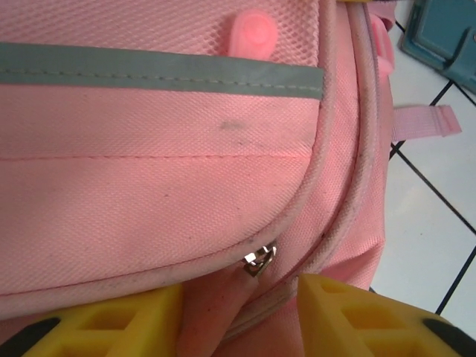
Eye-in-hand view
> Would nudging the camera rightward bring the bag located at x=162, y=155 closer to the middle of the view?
no
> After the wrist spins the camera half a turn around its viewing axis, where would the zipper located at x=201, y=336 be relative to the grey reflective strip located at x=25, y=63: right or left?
left
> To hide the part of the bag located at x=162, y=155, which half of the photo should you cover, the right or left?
left
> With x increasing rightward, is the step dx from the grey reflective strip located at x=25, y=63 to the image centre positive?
yes
